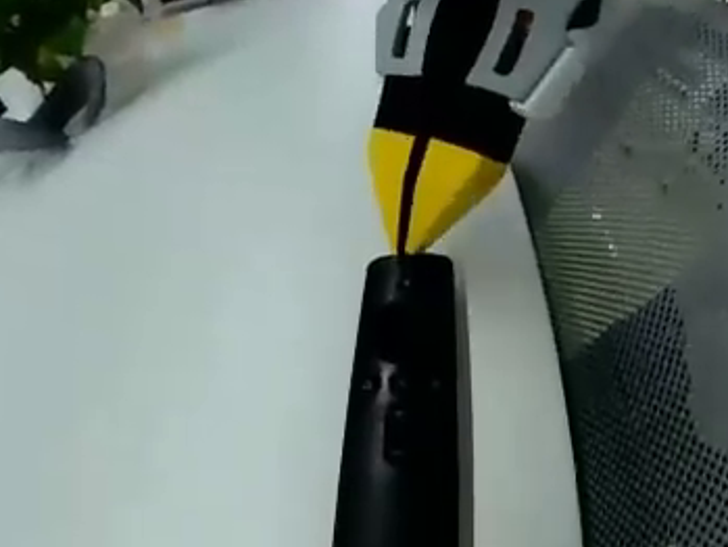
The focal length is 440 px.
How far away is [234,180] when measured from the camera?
0.932ft

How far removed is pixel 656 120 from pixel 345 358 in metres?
0.19

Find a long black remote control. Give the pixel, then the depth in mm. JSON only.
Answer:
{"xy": [397, 443], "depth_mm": 119}

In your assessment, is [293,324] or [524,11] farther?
[293,324]

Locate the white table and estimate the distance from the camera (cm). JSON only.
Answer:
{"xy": [84, 381], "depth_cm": 18.0}

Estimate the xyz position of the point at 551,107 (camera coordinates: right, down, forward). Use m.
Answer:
(0.061, -0.059, 0.133)

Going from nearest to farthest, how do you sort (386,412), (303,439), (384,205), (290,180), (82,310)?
(386,412)
(303,439)
(384,205)
(82,310)
(290,180)

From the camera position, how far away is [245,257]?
226 mm

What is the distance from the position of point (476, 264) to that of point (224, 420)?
0.13 meters

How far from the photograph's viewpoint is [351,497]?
0.11 metres

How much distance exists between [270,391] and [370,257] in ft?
0.27

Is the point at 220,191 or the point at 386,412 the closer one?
the point at 386,412

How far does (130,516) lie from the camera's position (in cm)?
13.2

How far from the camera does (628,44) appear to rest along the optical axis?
19.4 centimetres

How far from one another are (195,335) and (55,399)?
0.08 metres

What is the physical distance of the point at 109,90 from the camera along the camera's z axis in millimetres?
470

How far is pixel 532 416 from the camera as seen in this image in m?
0.15

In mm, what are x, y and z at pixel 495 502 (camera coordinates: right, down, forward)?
(43, 74, 126)

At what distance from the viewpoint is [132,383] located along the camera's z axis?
0.18 m

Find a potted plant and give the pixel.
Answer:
[21, 36]
